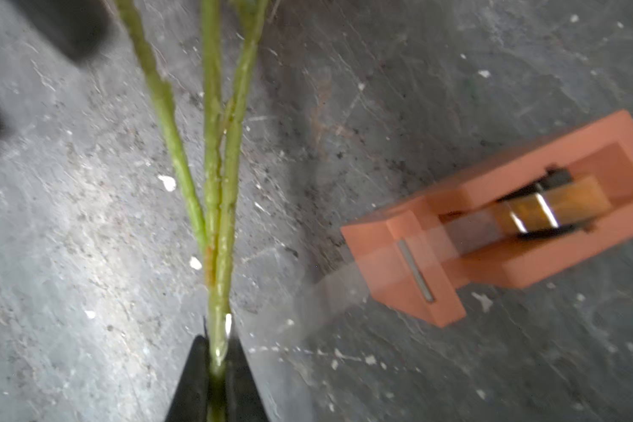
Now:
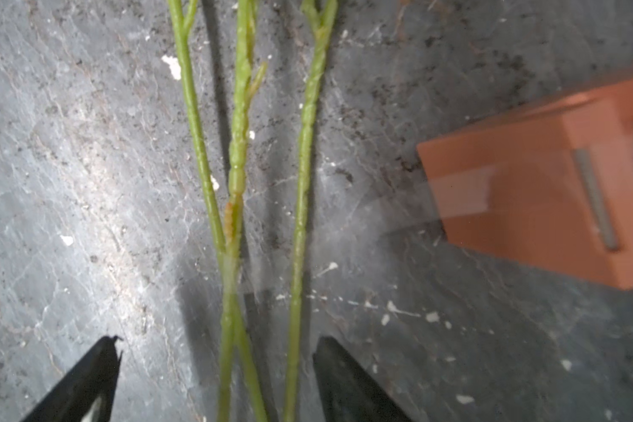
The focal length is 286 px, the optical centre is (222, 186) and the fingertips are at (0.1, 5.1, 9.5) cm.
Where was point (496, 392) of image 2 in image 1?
out of view
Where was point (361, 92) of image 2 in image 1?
[297, 192]
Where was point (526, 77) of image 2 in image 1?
[409, 175]
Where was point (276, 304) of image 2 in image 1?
[250, 357]
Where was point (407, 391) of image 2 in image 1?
out of view
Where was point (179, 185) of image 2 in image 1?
[172, 267]
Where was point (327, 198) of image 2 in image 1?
[280, 270]
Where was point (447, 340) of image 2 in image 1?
[384, 379]
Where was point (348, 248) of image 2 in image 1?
[300, 308]
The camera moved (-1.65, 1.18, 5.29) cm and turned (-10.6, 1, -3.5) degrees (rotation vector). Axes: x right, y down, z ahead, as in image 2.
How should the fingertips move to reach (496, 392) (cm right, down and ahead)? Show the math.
Same point in image 1: out of view, so can't triangulate
Depth ≈ 12.6 cm
Right of the camera ≈ 12.1 cm
Down from the camera ≈ 8.5 cm
Offset = (right, down, depth) − fingertips = (12.1, 8.5, 12.6) − (0.1, 5.1, 9.5) = (12.0, 3.4, 3.1) cm
Would the fingertips close on that exact spot? no
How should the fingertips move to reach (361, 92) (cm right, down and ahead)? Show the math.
Same point in image 1: (297, 192)
Lens distortion: small
Corrected for the turn = (297, 192) rotated by (10.6, -1, 3.5) degrees = (294, 143)
Disparity in x = 294 − 361 = -67 px
Pixels from centre = 294 − 222 = 72 px
Depth = (focal length × move right − pixels from centre × move ahead) ÷ disparity = (286 × (-1.65) − 72 × 5.29) ÷ (-67) = (-471.9 − 380.88) ÷ (-67) = -852.78 ÷ (-67) = 12.7 cm
Right of the camera ≈ 6.2 cm
Down from the camera ≈ -3.9 cm
Offset = (right, down, depth) − fingertips = (6.2, -3.9, 12.7) − (0.1, 5.1, 9.5) = (6.1, -9.0, 3.2) cm
Would the fingertips close on that exact spot? no
